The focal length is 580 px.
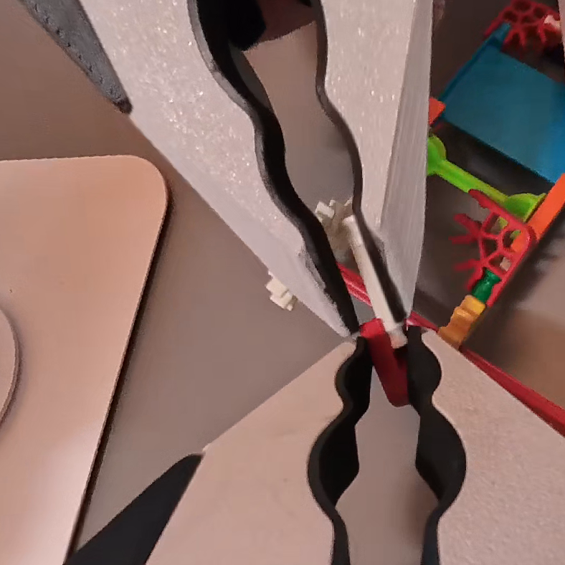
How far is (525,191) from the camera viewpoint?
0.206 metres

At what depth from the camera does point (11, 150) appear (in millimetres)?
326

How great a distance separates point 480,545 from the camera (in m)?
0.069

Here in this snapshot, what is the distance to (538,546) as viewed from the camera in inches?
2.63

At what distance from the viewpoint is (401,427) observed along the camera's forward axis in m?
0.182

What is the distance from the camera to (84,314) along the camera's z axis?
0.254m

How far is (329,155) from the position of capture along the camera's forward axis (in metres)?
0.249
